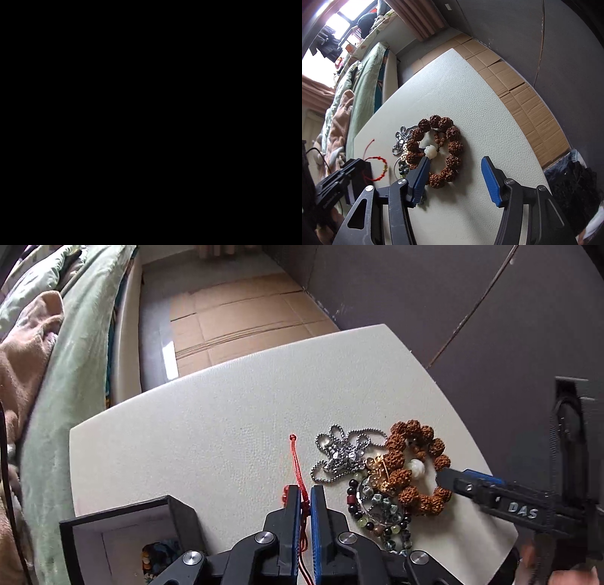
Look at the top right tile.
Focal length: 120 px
> In this image, is the white carved bead at [430, 152] narrower than 3.1 centimetres? Yes or no?
Yes
